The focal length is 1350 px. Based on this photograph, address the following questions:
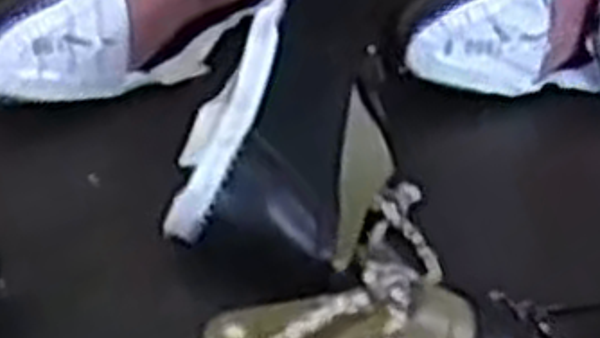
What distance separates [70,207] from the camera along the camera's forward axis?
2.350 ft

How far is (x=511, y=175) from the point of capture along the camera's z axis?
0.791 metres

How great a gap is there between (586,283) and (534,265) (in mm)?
31

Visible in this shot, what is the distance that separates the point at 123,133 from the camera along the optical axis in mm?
778

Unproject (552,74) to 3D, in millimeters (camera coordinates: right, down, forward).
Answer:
(155, -58, 819)

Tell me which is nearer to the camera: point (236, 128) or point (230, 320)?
point (230, 320)

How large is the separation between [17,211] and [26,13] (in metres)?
0.111

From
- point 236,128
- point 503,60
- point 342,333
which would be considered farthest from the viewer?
point 503,60

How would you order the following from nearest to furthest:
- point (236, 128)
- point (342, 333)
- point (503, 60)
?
point (342, 333) < point (236, 128) < point (503, 60)

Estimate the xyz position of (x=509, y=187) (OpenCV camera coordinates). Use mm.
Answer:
(123, 11, 787)

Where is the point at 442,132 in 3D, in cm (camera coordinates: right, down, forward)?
(8.5, -2.2, 80.0)

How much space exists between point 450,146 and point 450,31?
6.8cm

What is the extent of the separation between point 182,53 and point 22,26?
12.7cm

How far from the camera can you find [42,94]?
0.769m

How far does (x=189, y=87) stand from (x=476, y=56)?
0.171m

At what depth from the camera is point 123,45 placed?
0.788 metres

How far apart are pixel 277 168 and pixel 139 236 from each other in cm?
7.9

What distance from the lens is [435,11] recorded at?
0.789 m

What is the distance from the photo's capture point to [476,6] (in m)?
0.782

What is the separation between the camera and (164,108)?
78.8 cm

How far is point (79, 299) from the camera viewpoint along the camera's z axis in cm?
65.6

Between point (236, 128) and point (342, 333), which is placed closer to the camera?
point (342, 333)
